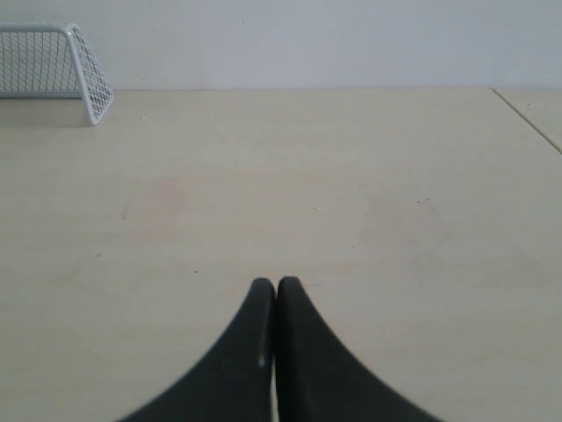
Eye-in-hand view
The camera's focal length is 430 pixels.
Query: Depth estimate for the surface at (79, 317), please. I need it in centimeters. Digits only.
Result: 33
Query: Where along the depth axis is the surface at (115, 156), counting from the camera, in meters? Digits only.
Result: 0.53
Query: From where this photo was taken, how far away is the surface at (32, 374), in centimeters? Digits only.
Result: 29
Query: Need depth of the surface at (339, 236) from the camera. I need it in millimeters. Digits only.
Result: 408
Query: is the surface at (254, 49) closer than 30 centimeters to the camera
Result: no
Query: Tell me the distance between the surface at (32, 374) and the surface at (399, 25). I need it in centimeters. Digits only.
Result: 61
